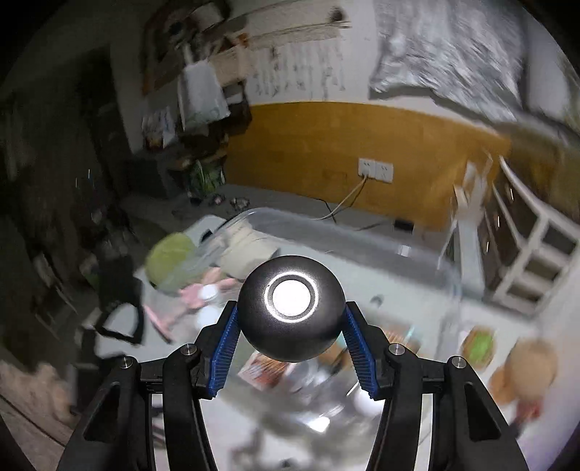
Depth reading at the point at (151, 220)?
=> 128.0 cm
Tell me the distance between the dark grey metal ball at (290, 308) and the point at (151, 220).
=> 153.0 cm
Of the point at (278, 205) and the dark grey metal ball at (290, 308), which lies nearer to the camera?
=> the dark grey metal ball at (290, 308)
The point at (411, 362) vs the point at (129, 107): is the first one nearer the camera?
=> yes
Distance of the point at (268, 122) from the lens?
=> 106.9 cm
Could you check which is nearer to the camera, the point at (219, 213) or the point at (324, 91)?
=> the point at (324, 91)
